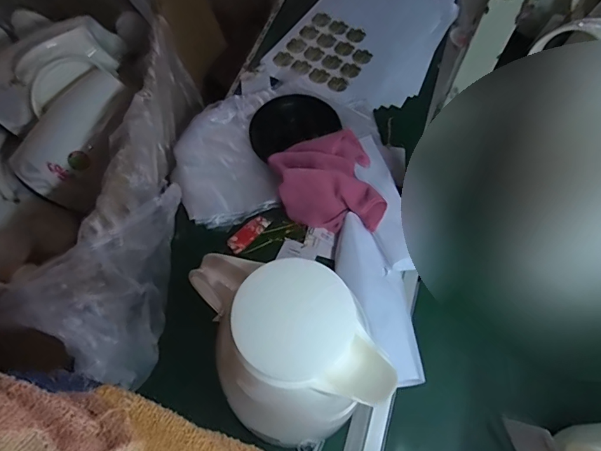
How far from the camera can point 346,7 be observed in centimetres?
86.1

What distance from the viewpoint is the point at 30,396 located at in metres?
0.149

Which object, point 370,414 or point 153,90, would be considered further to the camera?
point 153,90

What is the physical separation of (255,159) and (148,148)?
0.520ft

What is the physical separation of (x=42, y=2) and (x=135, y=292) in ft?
2.376

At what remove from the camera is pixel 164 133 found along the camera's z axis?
26.27 inches

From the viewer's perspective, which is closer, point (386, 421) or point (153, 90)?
point (386, 421)

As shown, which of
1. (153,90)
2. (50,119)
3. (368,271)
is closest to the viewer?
(368,271)

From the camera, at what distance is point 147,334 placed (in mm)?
488

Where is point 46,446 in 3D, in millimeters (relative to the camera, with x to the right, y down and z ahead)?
(-77, 67, 133)

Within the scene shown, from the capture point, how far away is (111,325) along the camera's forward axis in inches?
18.28

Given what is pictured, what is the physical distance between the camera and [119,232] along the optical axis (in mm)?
520

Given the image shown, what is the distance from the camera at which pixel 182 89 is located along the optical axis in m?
0.751

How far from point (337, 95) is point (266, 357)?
54.0 centimetres

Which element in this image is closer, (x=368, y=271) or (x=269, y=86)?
(x=368, y=271)

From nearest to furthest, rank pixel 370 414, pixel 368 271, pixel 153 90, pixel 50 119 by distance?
1. pixel 370 414
2. pixel 368 271
3. pixel 153 90
4. pixel 50 119

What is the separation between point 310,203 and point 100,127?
1.245 feet

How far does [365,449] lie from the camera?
0.496 metres

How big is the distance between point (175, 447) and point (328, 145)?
0.520 metres

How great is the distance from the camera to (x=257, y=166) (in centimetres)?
67.0

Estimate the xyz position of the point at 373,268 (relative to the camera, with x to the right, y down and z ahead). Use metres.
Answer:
(0.093, 0.055, 0.562)

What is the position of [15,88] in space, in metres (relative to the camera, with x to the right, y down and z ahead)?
(-0.470, -0.226, 0.725)

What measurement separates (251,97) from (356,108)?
0.582ft
